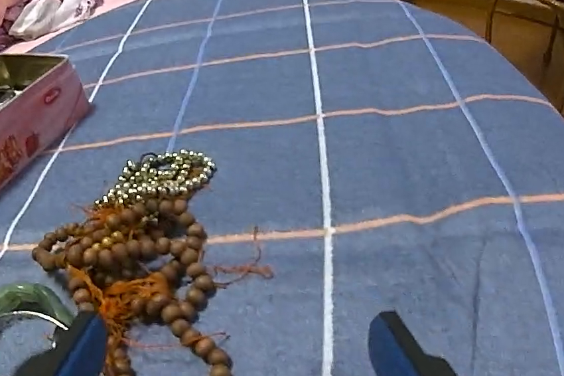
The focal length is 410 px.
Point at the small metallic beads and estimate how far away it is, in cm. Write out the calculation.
Location: (173, 171)
Edges: (114, 184), (214, 164)
Span in pixels = √((214 - 114)² + (184 - 164)²) = 102 px
True span ≈ 5.7 cm
Depth = focal length · true span / span in pixels = 410 · 5.7 / 102 = 22.9 cm
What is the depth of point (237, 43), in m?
0.32
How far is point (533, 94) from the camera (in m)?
0.21
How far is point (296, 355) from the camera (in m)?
0.14
